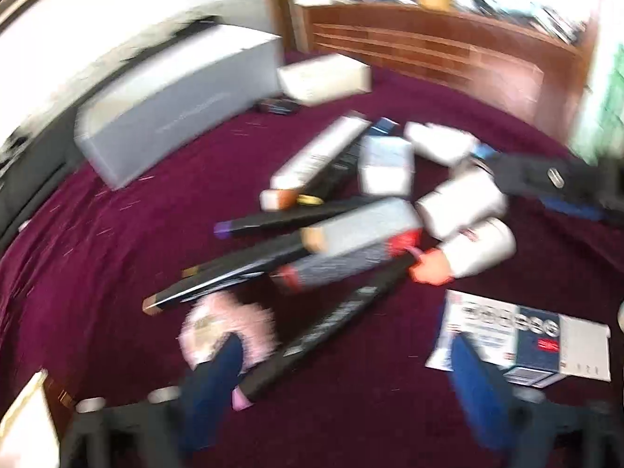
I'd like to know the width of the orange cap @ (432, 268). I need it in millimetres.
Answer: 25
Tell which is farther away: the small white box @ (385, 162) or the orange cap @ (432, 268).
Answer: small white box
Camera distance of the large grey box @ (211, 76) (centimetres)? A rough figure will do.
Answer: 28
